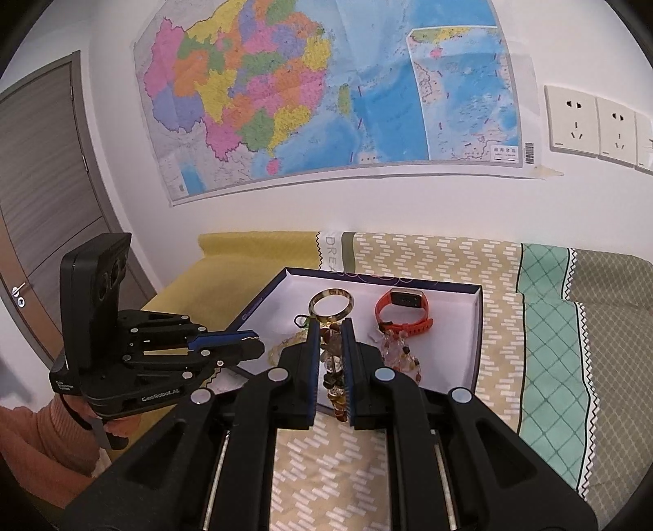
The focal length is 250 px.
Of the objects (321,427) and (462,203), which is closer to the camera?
(321,427)

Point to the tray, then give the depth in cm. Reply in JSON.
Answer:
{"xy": [475, 338], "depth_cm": 22.6}

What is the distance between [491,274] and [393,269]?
0.161m

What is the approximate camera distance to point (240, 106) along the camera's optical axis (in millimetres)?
390

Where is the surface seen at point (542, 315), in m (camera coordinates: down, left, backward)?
(0.064, -0.260, -0.219)

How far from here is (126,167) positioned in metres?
0.790

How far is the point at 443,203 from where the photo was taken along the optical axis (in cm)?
33.0

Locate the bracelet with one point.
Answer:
(332, 368)

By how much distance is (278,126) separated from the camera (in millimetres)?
383

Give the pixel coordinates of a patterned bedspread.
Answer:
(542, 327)

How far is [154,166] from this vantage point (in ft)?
2.145

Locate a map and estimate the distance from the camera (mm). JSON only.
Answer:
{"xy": [327, 93], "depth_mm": 312}

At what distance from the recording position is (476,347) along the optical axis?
0.215 meters

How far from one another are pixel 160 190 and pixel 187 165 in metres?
0.260

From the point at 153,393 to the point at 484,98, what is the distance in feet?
1.405

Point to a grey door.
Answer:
(36, 184)

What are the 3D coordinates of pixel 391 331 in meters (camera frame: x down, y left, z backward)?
(0.075, -0.069, -0.265)

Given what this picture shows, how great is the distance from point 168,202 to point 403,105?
0.792 m

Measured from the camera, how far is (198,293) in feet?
1.547

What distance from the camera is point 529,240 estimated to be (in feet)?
0.922

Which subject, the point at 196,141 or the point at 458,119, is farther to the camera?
the point at 196,141

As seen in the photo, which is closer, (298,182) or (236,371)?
(236,371)
